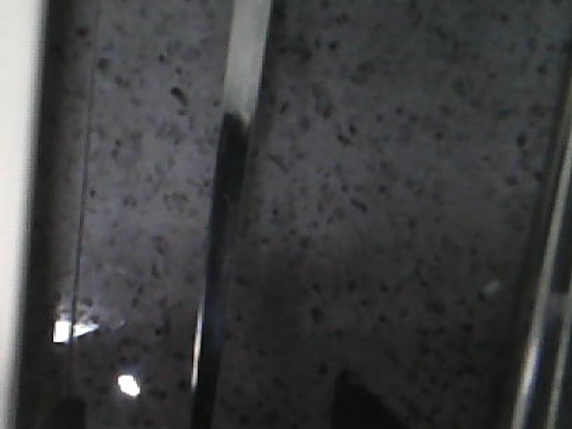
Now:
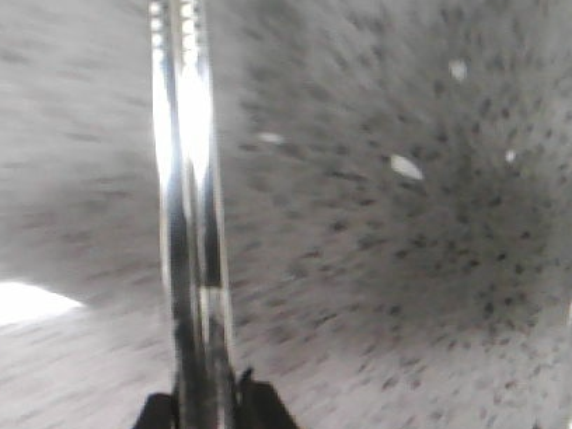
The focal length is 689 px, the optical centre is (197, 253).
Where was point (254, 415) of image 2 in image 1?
on the gripper
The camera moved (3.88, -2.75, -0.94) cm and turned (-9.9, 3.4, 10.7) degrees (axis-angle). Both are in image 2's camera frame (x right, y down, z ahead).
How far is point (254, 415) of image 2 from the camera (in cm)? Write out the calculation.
In image 1: it moves with the camera, so can't triangulate
Depth by eye ≈ 10.2 cm
